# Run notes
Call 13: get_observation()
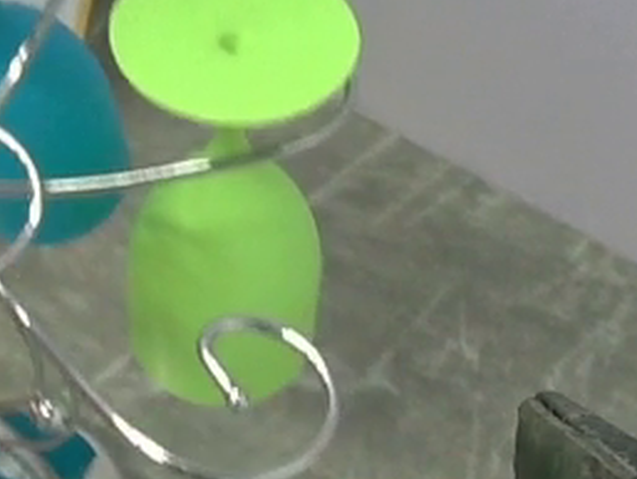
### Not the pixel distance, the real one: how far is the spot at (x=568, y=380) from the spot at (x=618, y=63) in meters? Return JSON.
{"answer_m": 0.210}

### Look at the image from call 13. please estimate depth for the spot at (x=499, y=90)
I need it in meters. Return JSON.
{"answer_m": 0.678}

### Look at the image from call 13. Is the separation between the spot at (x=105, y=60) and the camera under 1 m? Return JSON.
{"answer": true}

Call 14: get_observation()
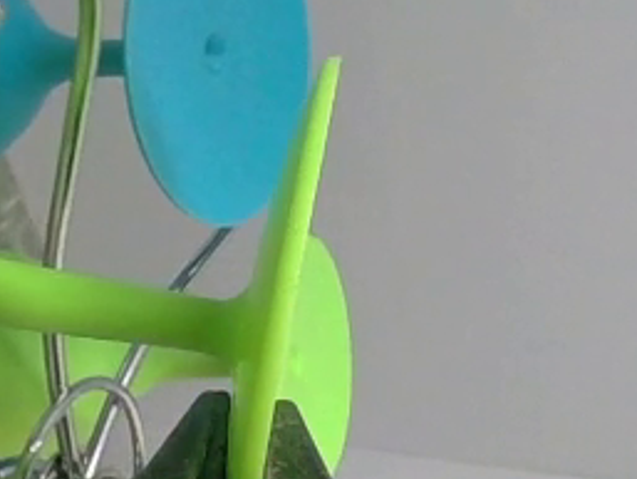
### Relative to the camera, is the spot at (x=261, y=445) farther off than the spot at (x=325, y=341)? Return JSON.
{"answer": false}

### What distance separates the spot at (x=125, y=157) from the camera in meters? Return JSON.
{"answer_m": 0.672}

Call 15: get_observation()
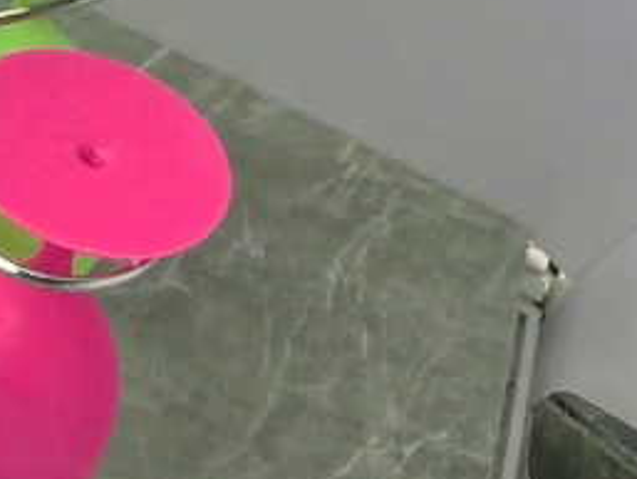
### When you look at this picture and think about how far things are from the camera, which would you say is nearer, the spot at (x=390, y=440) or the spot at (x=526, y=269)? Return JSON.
{"answer": "spot at (x=390, y=440)"}

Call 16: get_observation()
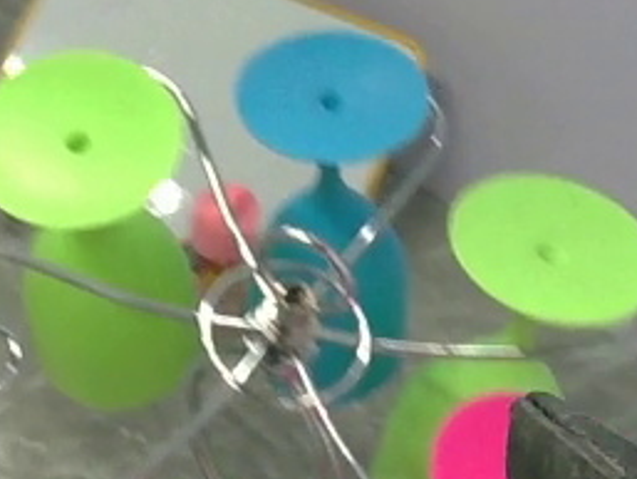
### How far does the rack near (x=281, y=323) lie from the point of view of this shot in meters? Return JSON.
{"answer_m": 0.313}

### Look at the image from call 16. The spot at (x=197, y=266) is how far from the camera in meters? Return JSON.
{"answer_m": 0.642}

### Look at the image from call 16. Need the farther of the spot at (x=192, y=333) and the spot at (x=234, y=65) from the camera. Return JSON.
{"answer": "spot at (x=234, y=65)"}

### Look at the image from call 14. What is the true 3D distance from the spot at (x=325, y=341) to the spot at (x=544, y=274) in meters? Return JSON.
{"answer_m": 0.359}

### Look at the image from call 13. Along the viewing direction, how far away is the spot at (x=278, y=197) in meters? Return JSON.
{"answer_m": 0.355}

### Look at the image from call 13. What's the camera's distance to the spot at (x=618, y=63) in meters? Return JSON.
{"answer_m": 0.618}

